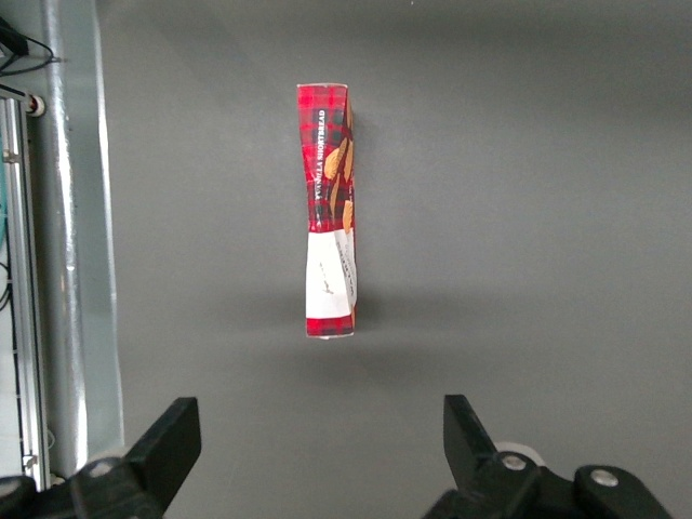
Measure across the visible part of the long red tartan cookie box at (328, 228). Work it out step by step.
Actual size ≈ 21.5 cm
Edge pixels: (323, 83), (333, 337)
Apparent size = √((333 - 323)² + (337 - 83)²) = 254 px
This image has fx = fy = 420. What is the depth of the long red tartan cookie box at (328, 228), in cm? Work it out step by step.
Depth = focal length × actual size / apparent size = 420 × 21.5 / 254 = 35.6 cm
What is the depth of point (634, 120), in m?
0.440
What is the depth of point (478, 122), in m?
0.442
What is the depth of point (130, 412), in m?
0.482
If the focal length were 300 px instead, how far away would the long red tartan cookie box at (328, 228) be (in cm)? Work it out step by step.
Depth = focal length × actual size / apparent size = 300 × 21.5 / 254 = 25.4 cm
